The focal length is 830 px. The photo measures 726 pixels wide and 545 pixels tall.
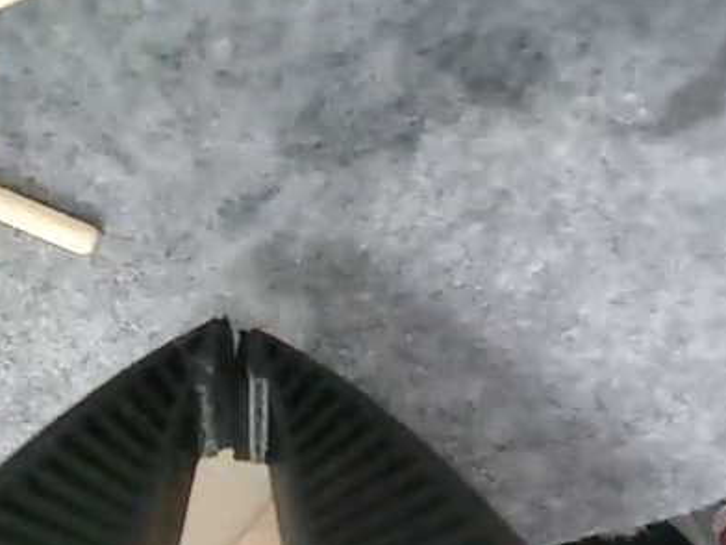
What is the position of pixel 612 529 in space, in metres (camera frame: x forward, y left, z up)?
(0.184, -0.052, -0.053)

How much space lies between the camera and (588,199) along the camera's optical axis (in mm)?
143

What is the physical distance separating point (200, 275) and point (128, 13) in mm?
50

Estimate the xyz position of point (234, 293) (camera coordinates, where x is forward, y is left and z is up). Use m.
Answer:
(0.156, 0.024, -0.004)

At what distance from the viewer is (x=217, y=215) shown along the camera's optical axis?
147 millimetres

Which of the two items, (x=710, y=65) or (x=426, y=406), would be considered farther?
(x=426, y=406)

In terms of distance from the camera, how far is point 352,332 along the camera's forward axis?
0.524ft

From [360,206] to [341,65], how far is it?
1.01 inches

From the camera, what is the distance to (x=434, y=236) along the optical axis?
5.83 inches

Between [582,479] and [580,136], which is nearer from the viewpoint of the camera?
[580,136]

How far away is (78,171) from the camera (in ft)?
0.471

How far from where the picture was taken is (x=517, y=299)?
15.4cm

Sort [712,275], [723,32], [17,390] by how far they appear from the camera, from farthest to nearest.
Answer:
[17,390] > [712,275] > [723,32]

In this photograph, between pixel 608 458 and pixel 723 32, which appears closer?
pixel 723 32

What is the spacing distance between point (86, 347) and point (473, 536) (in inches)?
3.93

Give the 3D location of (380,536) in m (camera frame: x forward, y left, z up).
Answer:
(0.092, -0.002, -0.028)

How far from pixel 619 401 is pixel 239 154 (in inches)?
3.39

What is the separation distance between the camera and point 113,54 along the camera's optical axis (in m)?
0.132

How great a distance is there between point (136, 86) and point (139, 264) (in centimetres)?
3.5

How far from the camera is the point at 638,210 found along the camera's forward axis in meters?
0.144

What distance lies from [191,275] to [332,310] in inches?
1.07

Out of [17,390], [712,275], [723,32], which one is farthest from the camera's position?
[17,390]

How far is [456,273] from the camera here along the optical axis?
0.498ft
